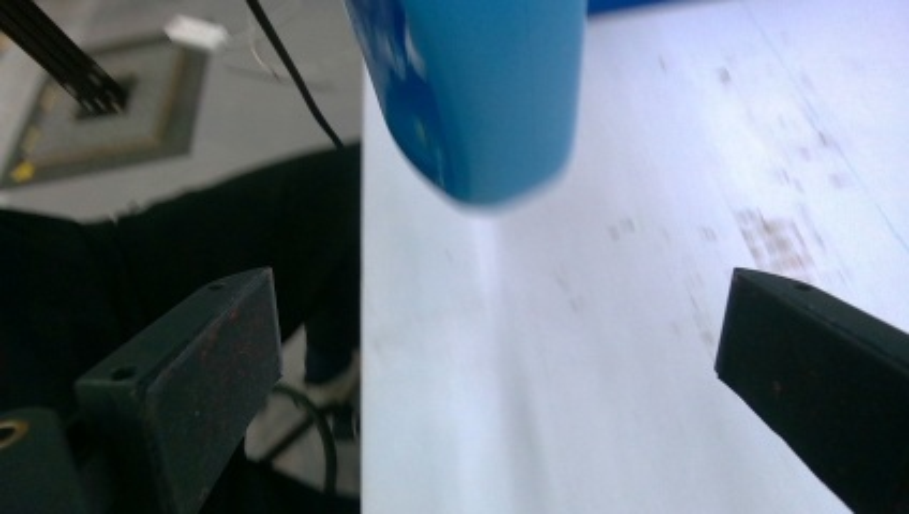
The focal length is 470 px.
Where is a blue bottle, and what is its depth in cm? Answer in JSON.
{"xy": [472, 58], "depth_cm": 6.6}
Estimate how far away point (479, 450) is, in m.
0.230
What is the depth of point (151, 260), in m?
0.396
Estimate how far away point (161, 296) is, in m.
0.388
